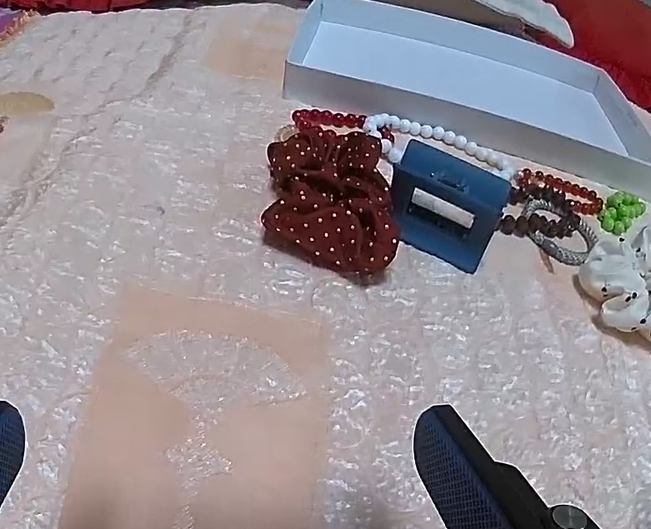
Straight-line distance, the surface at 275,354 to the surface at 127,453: 3.0 inches.
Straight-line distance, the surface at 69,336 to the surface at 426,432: 6.6 inches.
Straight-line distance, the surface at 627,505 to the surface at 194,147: 12.8 inches.
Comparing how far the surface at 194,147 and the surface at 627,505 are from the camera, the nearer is the surface at 627,505.
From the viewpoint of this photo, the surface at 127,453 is 7.0 inches away.
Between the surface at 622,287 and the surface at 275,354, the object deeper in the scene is the surface at 622,287.
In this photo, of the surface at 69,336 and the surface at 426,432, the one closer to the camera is the surface at 426,432.
